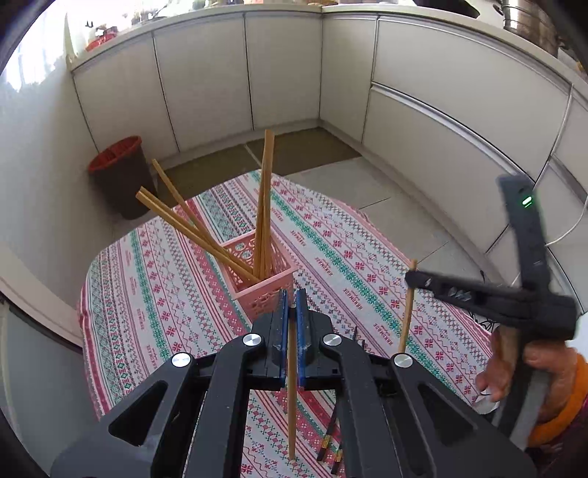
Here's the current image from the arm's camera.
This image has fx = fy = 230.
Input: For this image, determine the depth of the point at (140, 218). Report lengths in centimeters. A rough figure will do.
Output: The point at (140, 218) sits about 82 cm away.
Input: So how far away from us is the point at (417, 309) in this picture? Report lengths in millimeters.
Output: The depth is 313 mm.
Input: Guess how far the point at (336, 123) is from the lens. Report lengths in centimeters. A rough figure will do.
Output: 110 cm, roughly.
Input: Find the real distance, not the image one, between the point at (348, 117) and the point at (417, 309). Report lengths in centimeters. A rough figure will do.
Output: roughly 99 cm
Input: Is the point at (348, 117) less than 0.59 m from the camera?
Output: no
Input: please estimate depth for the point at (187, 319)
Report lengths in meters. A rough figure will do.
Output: It's roughly 0.31 m from the lens.
